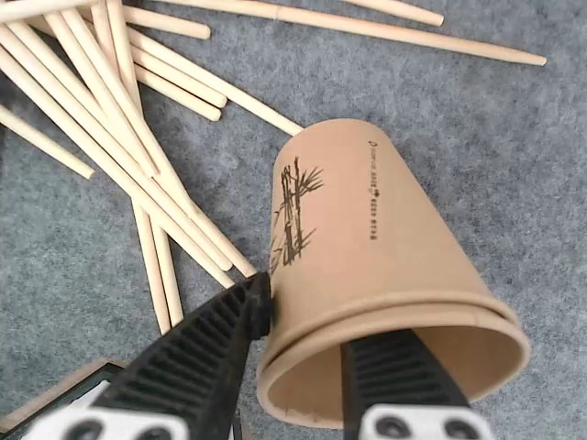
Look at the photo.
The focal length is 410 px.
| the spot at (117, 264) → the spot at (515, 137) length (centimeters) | 20 |
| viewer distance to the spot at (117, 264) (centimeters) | 19 |
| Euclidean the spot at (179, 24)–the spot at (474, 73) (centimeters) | 13 |
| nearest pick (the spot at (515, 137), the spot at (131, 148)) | spot at (131, 148) |
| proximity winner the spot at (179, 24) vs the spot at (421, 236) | spot at (421, 236) |
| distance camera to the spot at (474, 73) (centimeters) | 20 |
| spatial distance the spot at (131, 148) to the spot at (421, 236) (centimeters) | 12 |
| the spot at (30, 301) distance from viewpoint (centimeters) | 18 |
